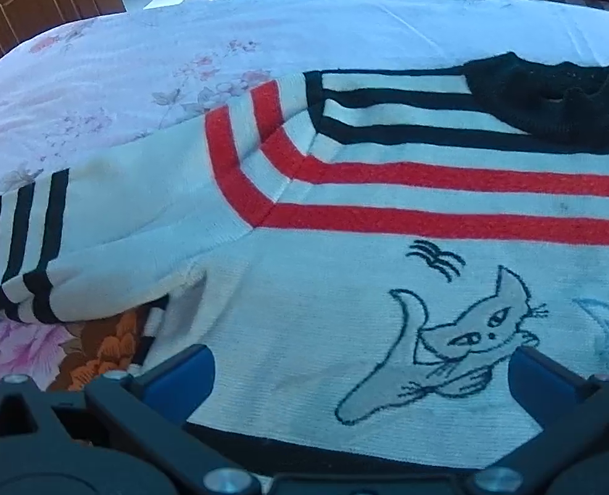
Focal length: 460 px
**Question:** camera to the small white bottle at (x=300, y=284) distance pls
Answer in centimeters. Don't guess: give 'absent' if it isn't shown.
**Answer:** absent

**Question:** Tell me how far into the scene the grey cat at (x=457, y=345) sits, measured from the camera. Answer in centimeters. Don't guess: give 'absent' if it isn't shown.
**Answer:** 19.6

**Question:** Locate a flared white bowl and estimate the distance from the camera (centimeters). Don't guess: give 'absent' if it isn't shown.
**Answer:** absent

